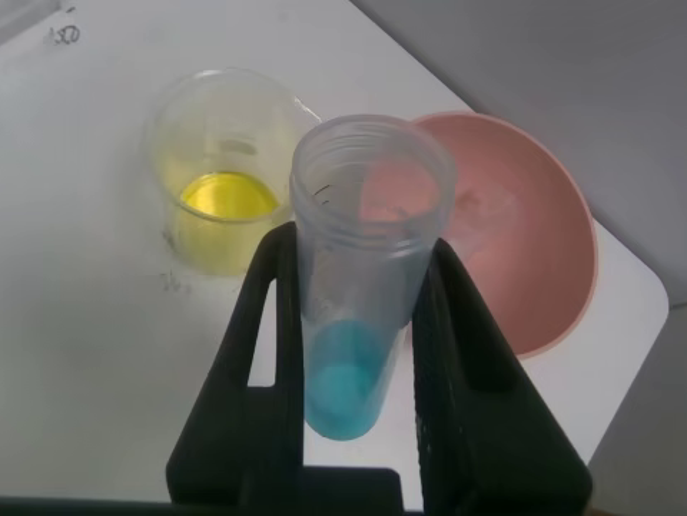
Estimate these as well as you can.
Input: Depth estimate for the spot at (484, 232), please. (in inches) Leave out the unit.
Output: 13.3
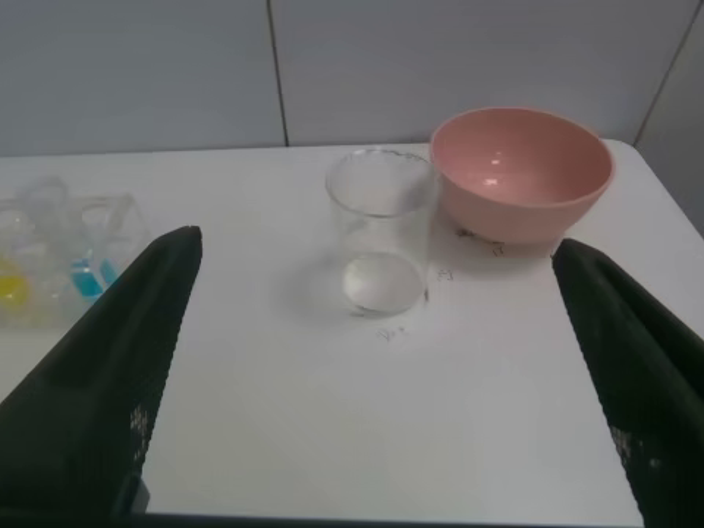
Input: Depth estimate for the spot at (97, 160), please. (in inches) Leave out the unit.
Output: 21.3
